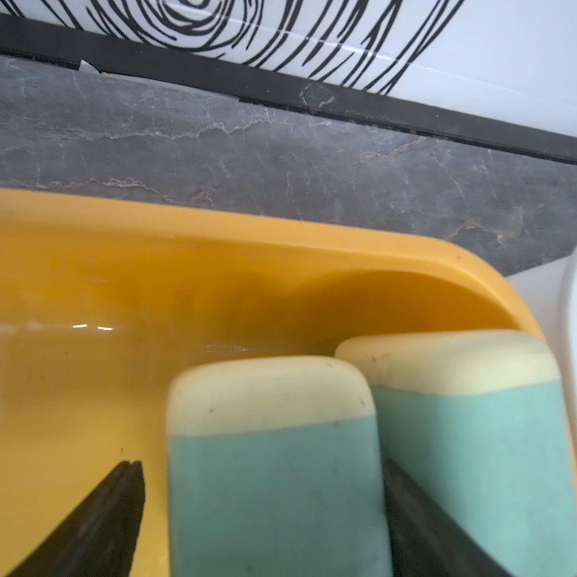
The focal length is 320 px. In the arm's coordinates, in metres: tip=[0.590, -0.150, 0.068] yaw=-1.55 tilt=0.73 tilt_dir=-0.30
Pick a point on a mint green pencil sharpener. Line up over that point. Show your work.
Mint green pencil sharpener: pixel (275, 480)
Where the gripper would land: (253, 473)
Error right in the image ≈ -0.002 m
Error up in the image ≈ 0.006 m (as if seen from straight overhead; perspective puts the point's pixel below the landing spot)
Image right, in the arm's axes = (cos(yaw), sin(yaw)) = (cos(-1.55), sin(-1.55)) = (0.021, -1.000)
Image up, in the arm's axes = (-sin(yaw), cos(yaw)) = (1.000, 0.021)
Move = error right × image right + error up × image up = -0.002 × (0.021, -1.000) + 0.006 × (1.000, 0.021) = (0.006, 0.002) m
New position = tip + move = (0.590, -0.150) + (0.006, 0.002) = (0.596, -0.148) m
Distance to move = √(0.006² + 0.002²) = 0.006 m
Lined up before moving (within 0.02 m)? 0.006 < 0.02, so yes
